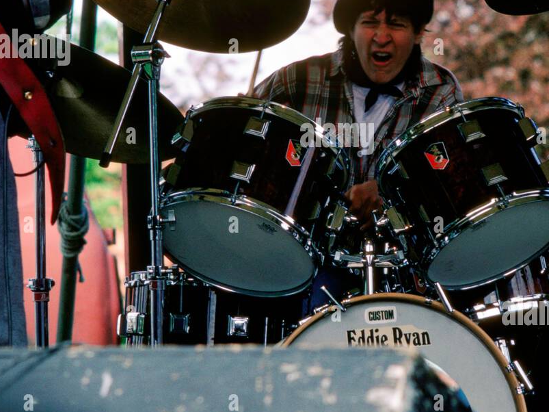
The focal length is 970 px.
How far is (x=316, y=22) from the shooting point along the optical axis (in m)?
14.6

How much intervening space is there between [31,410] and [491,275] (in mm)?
2552

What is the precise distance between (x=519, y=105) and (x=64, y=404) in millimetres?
2565

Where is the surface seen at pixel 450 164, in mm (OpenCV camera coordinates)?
(590, -138, 3243)

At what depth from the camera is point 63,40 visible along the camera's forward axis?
2.94 meters

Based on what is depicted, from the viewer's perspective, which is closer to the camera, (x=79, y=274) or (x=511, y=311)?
(x=511, y=311)

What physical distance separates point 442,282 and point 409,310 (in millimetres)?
261

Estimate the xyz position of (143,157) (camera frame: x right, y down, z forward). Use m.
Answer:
(-0.51, -0.19, 3.83)

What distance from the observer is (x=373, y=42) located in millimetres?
4497

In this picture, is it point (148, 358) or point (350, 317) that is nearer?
point (148, 358)

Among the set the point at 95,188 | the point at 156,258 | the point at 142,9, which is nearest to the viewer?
the point at 156,258

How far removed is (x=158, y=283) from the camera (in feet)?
10.6

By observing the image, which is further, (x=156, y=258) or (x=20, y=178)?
(x=20, y=178)

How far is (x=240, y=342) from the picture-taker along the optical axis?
365cm

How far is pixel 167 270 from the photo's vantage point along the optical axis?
3690mm

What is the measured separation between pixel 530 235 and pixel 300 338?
88 centimetres

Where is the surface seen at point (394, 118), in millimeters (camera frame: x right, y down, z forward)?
(527, -384, 4260)

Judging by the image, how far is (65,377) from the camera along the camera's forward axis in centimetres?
116

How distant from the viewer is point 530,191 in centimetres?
319

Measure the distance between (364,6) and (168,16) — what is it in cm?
117

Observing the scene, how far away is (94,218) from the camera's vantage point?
190 inches

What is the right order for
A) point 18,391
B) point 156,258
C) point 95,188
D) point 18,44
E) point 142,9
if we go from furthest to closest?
1. point 95,188
2. point 142,9
3. point 156,258
4. point 18,44
5. point 18,391

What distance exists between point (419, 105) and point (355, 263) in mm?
1135
